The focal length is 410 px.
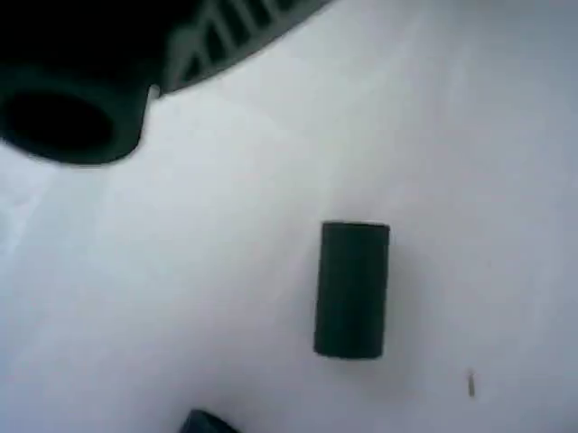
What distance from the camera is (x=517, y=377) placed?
16.3 cm

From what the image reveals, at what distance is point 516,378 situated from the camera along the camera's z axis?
0.535 ft

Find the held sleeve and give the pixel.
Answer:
(63, 122)
